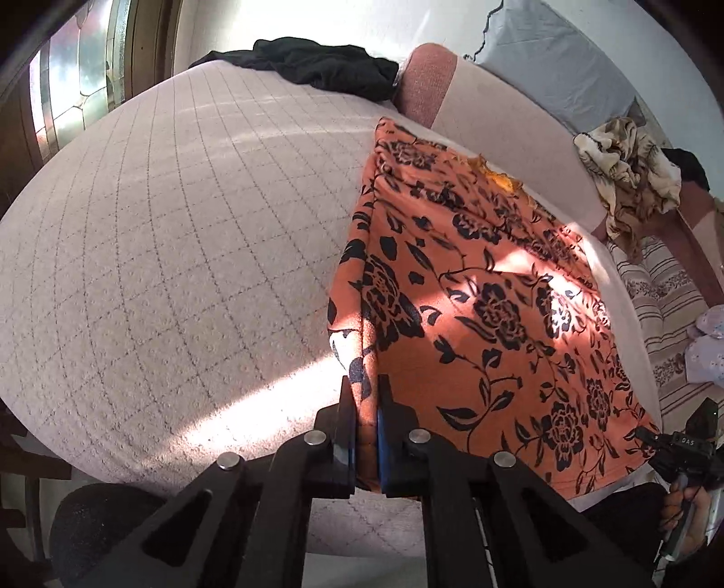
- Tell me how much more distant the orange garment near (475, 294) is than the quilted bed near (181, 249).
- Approximately 2.8 inches.
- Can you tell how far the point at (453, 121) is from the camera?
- 20.2 inches from the camera.
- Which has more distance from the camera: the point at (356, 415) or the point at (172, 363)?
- The point at (172, 363) is farther.
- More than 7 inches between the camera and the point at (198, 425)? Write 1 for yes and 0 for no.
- 0
